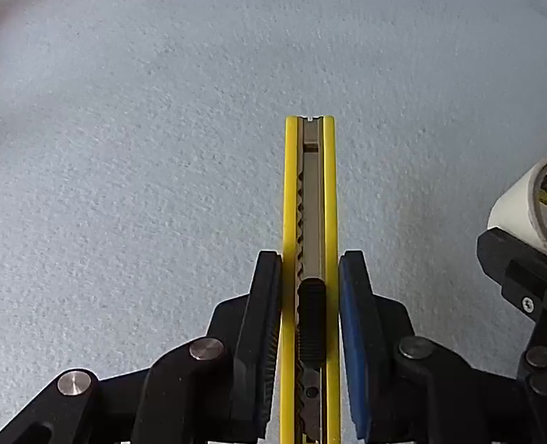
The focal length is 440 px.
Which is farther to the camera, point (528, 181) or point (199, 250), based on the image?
point (199, 250)

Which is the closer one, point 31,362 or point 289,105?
point 31,362

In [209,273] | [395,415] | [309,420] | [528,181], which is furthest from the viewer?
[209,273]

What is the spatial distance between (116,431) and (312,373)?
0.054 m

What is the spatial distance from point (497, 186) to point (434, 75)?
3.49 inches

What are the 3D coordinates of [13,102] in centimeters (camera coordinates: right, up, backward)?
(-15.4, 6.3, -21.4)

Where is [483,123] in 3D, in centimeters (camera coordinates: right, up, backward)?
(12.8, 5.8, -23.8)

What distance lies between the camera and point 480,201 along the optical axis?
8.17 inches

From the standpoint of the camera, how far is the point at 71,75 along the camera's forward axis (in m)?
0.228

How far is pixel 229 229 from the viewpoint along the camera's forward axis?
18.9 centimetres

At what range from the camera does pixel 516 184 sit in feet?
0.453

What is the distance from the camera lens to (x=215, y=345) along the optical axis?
82mm

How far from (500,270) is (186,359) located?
4.29 inches

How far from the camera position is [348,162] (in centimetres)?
21.3

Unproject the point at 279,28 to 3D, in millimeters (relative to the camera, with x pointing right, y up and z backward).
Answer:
(3, 126, -264)

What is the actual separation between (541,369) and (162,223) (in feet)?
0.513

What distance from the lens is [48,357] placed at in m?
0.152

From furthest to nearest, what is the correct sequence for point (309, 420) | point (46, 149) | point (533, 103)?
point (533, 103) > point (46, 149) > point (309, 420)

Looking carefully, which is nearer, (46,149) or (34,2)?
(46,149)

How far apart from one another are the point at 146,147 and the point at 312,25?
143 millimetres

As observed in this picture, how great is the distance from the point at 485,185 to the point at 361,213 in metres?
0.075

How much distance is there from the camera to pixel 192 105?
223mm

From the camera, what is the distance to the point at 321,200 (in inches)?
5.08
